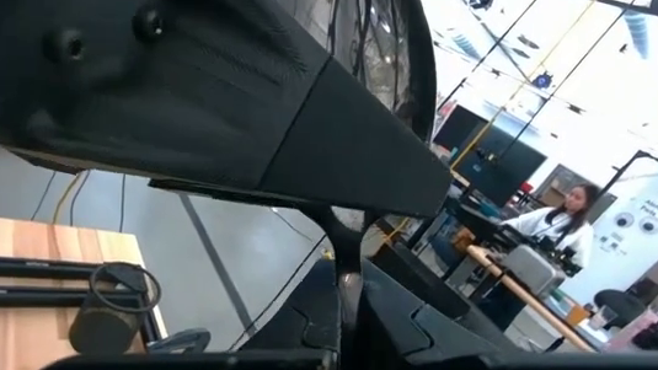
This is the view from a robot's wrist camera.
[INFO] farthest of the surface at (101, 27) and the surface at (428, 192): The surface at (428, 192).
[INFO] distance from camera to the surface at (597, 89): 372 centimetres.
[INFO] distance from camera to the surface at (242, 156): 8 centimetres.
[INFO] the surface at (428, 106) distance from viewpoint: 11 centimetres.
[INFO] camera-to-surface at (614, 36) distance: 355 centimetres.
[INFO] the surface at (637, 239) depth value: 338 centimetres.
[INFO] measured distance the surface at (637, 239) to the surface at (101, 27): 424 centimetres.
